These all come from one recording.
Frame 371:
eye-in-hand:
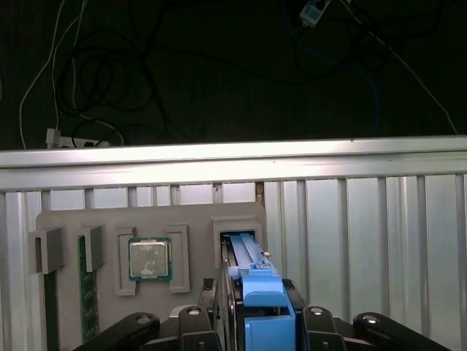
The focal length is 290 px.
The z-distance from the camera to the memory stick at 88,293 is 24 cm.
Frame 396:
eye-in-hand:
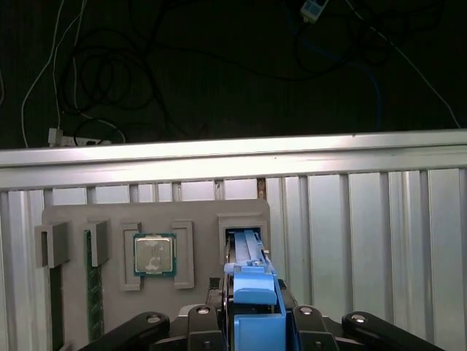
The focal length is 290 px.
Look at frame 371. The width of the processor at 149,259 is 4 cm.
